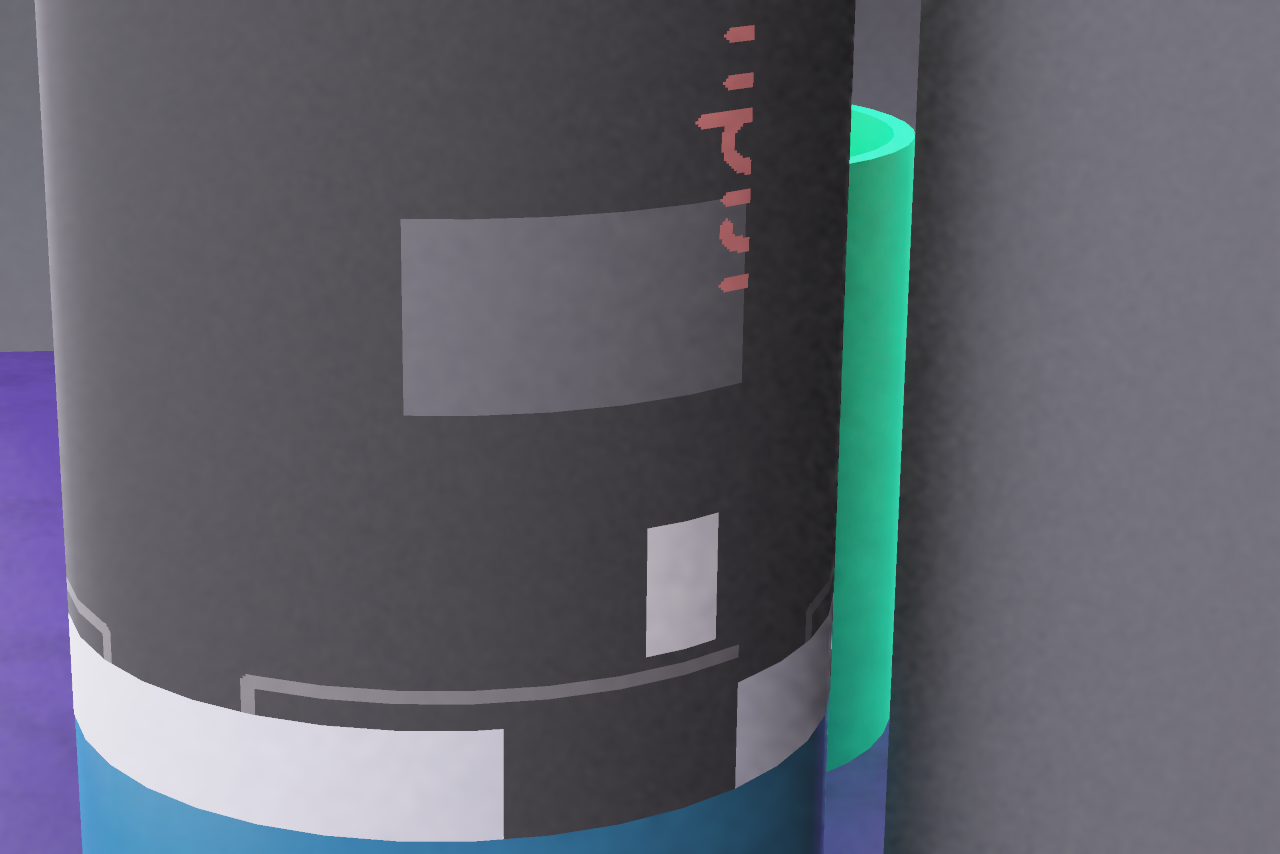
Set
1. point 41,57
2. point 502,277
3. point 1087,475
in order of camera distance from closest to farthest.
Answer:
1. point 1087,475
2. point 502,277
3. point 41,57

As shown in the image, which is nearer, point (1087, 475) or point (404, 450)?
point (1087, 475)

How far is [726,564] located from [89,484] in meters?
0.068

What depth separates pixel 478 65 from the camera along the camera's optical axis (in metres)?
0.238

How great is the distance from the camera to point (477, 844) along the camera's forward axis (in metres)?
0.261

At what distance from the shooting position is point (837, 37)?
0.873ft

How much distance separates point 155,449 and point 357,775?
39 millimetres

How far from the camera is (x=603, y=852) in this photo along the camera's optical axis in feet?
0.872

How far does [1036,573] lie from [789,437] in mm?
44

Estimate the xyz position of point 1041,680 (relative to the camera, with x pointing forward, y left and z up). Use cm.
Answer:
(23.1, -3.6, -2.3)

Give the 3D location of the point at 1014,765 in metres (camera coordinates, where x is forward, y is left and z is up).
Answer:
(0.242, -0.035, -0.032)

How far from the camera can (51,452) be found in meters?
0.517

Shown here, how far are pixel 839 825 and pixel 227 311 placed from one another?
14.4cm

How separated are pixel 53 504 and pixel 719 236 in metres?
0.263

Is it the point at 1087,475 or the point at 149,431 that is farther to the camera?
the point at 149,431

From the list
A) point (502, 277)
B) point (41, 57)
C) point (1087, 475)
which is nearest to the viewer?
point (1087, 475)

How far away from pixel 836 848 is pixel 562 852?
9.4cm

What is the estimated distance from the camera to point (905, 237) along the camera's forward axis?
367 mm

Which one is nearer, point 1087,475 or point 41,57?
point 1087,475

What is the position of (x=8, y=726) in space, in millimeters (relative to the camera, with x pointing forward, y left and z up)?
(386, 95, -45)

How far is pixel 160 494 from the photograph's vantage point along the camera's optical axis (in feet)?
0.854

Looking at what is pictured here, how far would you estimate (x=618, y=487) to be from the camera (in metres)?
0.255

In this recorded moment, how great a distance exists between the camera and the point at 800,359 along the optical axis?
10.59 inches
